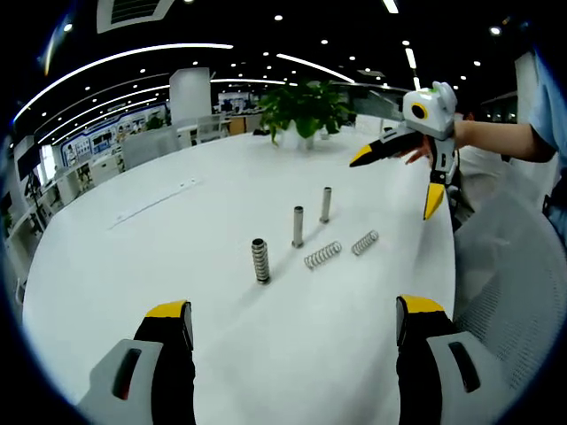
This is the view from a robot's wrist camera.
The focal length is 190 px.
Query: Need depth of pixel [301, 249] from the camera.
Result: 25.3 cm.
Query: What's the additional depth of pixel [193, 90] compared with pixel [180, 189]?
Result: 318.6 cm.
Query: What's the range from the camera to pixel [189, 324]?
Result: 8.5 cm.
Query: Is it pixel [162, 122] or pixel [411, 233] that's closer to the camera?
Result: Pixel [411, 233].
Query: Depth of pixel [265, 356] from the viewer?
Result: 13.2 cm.
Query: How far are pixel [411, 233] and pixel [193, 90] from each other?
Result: 542.7 cm.
